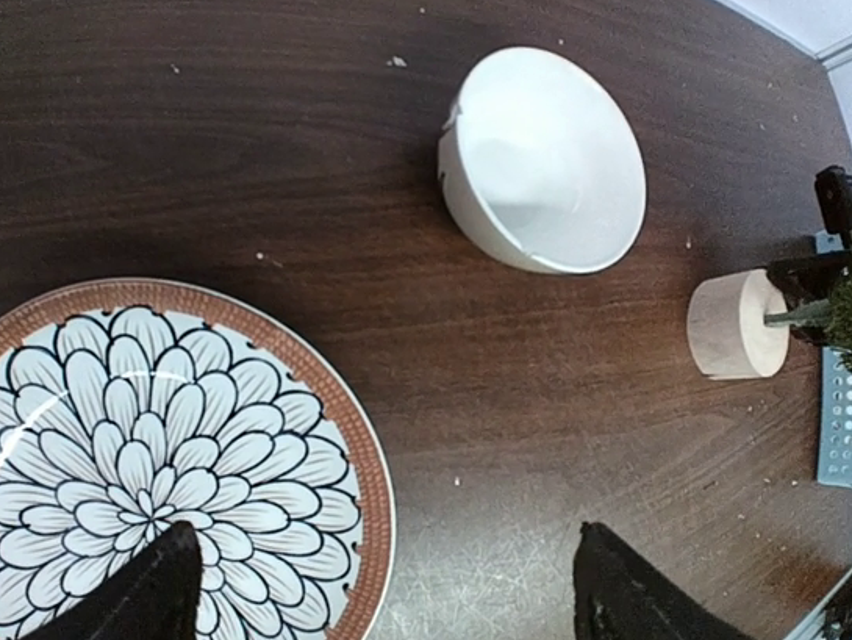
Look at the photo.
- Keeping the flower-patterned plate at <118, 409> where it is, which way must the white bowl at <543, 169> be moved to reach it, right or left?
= left
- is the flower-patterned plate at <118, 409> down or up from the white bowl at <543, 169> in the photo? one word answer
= down
